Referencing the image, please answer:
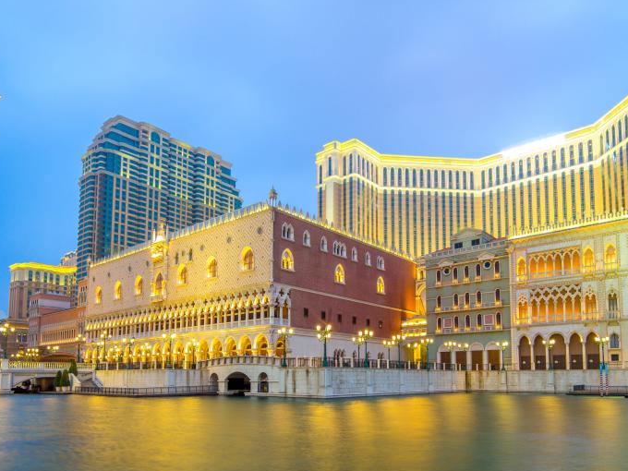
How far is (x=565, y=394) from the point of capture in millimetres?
52860

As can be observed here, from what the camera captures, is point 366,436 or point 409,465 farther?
point 366,436

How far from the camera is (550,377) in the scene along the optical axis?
56.4 meters

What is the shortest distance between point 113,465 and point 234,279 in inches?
1963

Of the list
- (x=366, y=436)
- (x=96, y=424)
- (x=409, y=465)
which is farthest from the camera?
(x=96, y=424)

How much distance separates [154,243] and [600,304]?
49.6m

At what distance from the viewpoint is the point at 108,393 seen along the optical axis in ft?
200

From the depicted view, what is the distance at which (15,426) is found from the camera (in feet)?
94.3

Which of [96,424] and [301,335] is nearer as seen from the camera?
[96,424]

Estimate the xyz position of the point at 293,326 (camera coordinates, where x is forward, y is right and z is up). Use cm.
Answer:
(6389, -203, -891)

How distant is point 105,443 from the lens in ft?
72.2

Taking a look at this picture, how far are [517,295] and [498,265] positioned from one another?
3.97 metres

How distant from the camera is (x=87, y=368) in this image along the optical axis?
70.6 meters

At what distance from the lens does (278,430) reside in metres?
24.9

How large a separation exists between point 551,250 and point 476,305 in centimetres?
1027

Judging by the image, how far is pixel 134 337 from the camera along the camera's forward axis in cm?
8016

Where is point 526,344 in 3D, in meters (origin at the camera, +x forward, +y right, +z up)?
(64.72, 21.25, -10.83)

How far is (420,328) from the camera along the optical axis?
261 ft

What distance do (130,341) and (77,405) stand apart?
35.9 metres

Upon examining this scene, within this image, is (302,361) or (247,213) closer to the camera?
(302,361)

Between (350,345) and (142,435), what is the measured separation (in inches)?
1923

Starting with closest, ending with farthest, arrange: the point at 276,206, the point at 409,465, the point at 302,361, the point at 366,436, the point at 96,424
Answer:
1. the point at 409,465
2. the point at 366,436
3. the point at 96,424
4. the point at 302,361
5. the point at 276,206

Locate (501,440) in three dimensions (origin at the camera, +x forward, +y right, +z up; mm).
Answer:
(21427, 6174, -6744)
